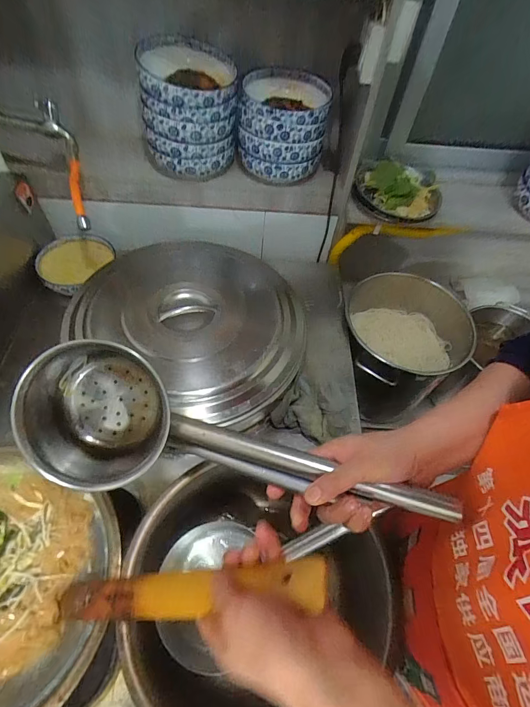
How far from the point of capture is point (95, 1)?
0.67 m

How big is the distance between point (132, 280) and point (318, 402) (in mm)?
466

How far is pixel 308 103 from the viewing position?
86.0cm

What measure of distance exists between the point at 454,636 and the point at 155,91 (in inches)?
34.78

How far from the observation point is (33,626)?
0.43 metres

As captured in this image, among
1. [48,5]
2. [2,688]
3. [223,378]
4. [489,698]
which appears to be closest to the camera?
[489,698]

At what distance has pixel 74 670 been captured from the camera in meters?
0.40

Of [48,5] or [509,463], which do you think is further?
[48,5]

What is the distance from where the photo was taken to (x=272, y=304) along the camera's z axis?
914 mm

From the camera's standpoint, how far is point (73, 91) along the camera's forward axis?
0.98 m

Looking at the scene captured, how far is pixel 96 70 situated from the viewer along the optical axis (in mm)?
876

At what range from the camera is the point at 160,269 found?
31.95 inches

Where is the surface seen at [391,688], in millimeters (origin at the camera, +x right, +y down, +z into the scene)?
(84, 223, 248)

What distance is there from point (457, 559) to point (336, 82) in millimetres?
879

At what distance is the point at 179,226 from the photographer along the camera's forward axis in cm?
97.4

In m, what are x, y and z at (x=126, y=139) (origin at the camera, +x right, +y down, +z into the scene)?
(-0.347, -0.536, 0.936)

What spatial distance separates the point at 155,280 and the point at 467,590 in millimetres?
736

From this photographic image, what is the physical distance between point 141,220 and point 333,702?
0.96 metres

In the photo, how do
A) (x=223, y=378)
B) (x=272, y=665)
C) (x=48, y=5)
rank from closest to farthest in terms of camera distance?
(x=272, y=665) → (x=223, y=378) → (x=48, y=5)

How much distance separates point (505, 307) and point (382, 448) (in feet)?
2.78

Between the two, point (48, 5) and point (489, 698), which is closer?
point (489, 698)

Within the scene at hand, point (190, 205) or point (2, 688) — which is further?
point (190, 205)

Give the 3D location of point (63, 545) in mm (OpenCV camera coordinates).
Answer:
(-259, 247, 480)
